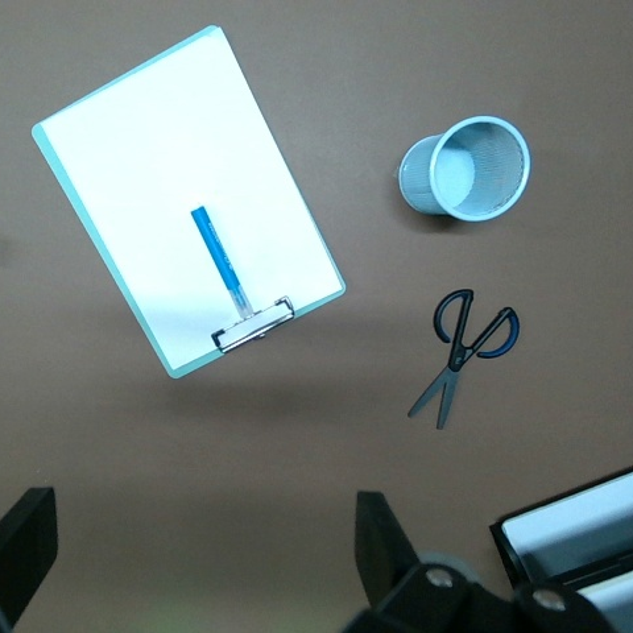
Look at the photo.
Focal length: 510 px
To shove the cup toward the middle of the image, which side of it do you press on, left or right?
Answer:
right
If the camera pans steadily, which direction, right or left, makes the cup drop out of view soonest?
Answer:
left
